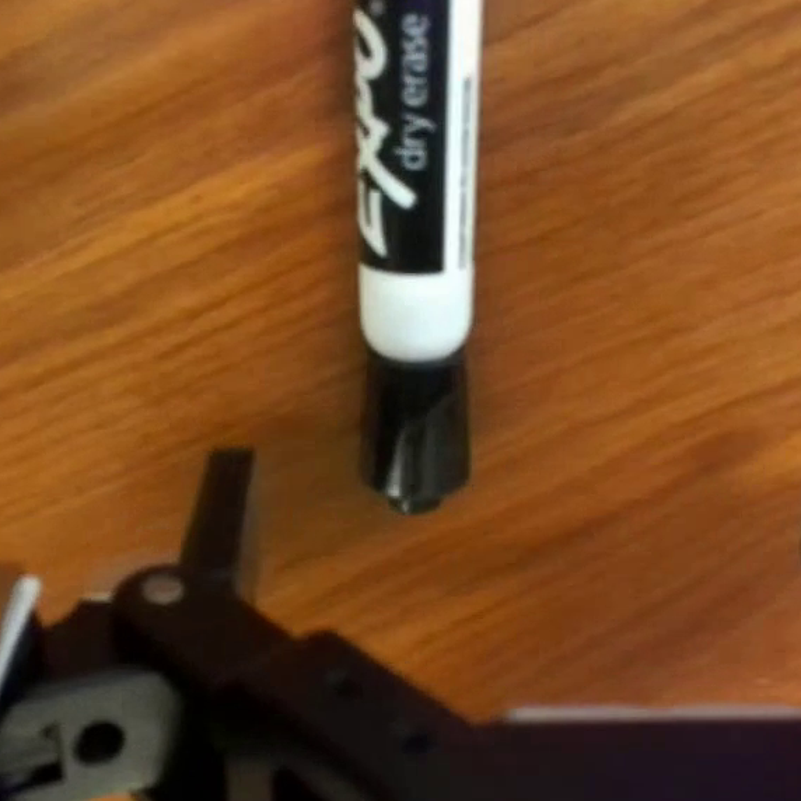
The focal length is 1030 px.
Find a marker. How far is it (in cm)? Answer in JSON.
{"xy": [406, 86], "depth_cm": 13.9}
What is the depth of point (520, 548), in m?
0.180
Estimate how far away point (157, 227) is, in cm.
15.4
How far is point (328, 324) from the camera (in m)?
0.162
